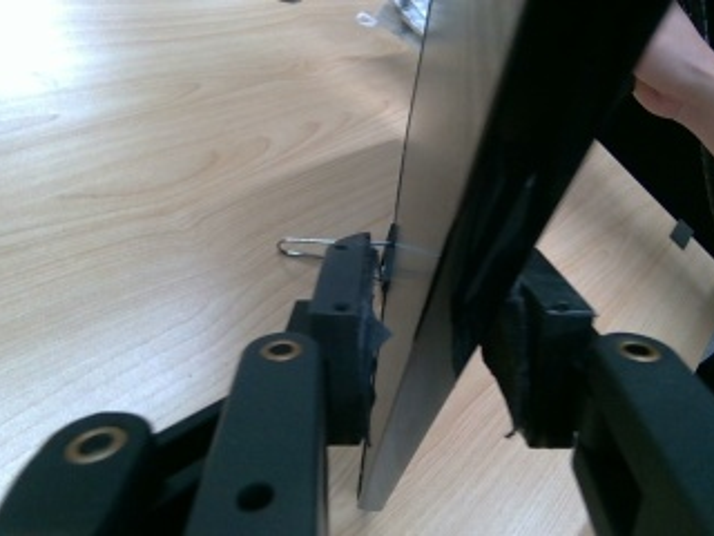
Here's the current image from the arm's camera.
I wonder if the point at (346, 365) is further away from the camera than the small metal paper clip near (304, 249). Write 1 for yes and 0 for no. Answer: 0
